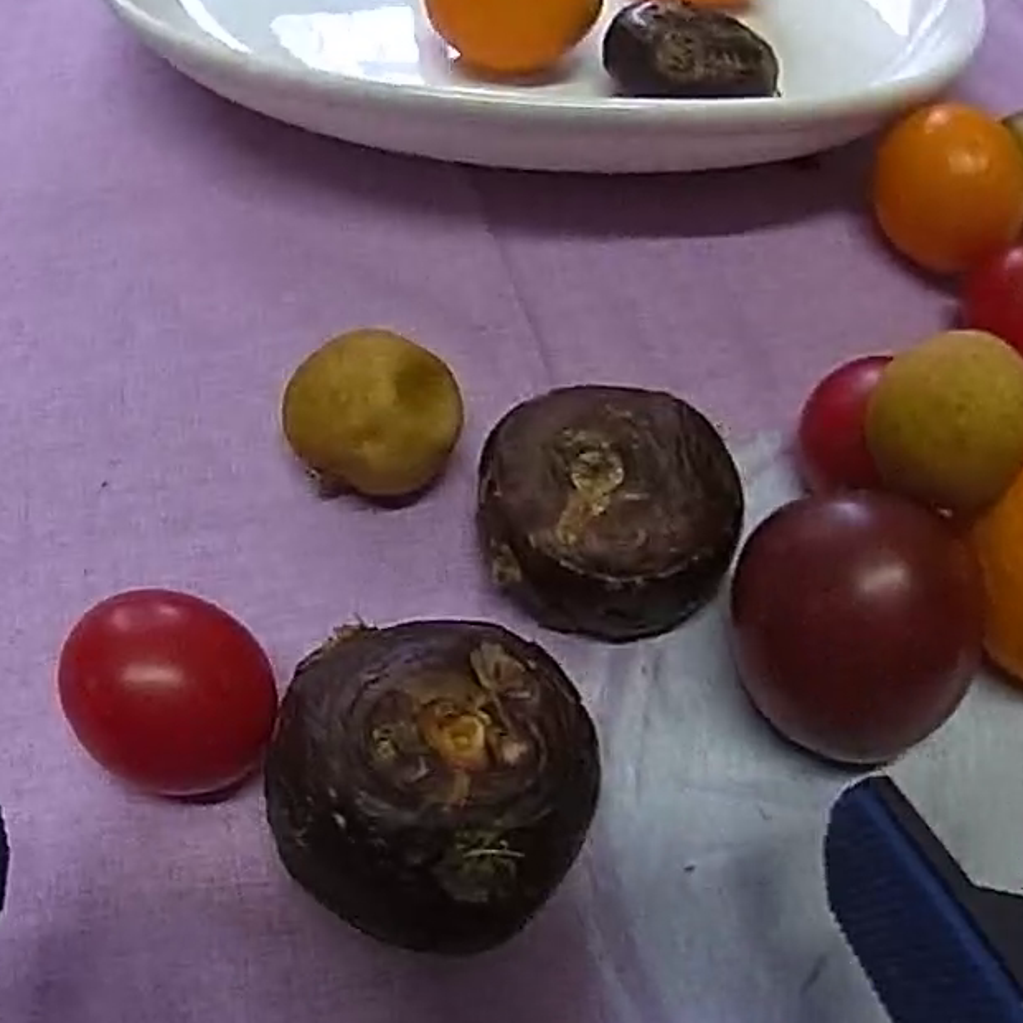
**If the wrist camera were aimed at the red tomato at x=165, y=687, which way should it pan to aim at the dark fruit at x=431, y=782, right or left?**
right

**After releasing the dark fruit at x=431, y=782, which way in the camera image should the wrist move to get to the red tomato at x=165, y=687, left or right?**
left

